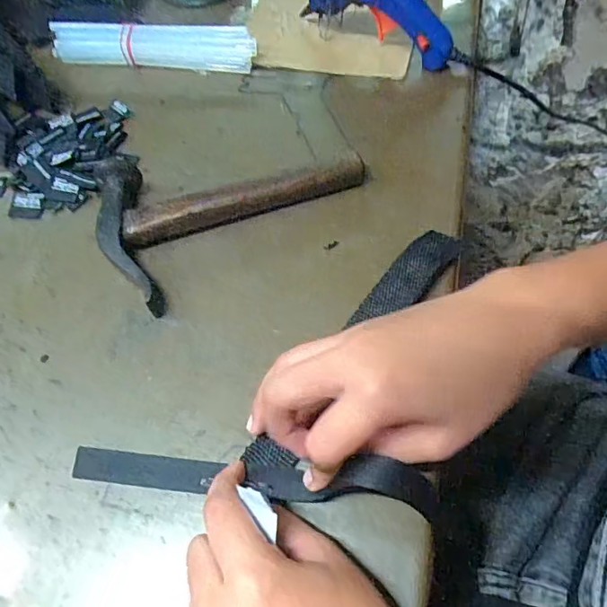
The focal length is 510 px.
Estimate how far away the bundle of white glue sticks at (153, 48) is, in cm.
45.7
